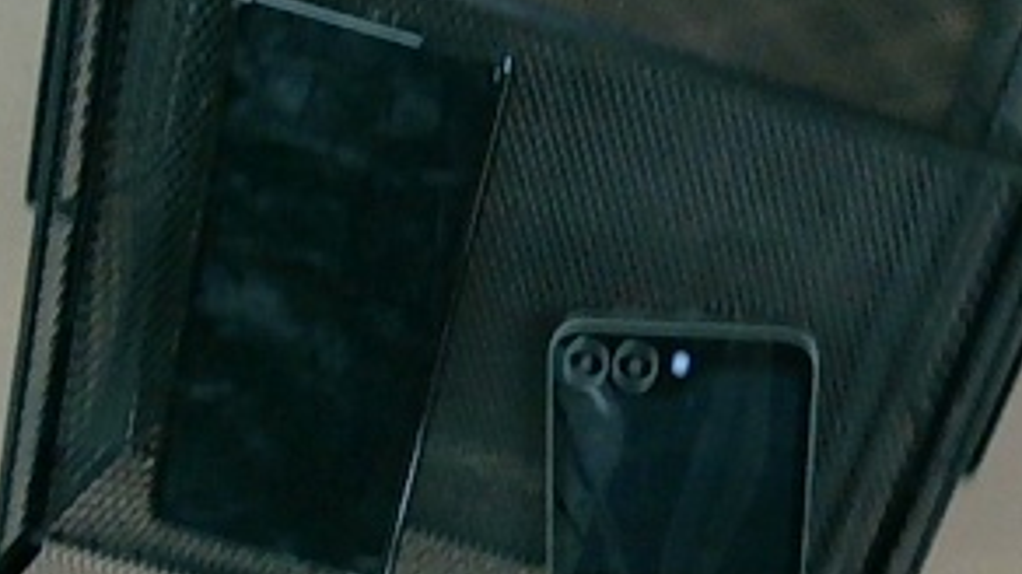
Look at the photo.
<question>Would cropping away the left half of this picture keep the flip phone in view?</question>
<answer>yes</answer>
<question>To get the flip phone out of the picture by the longest sideways route, do I slide it left or right?</question>
<answer>left</answer>
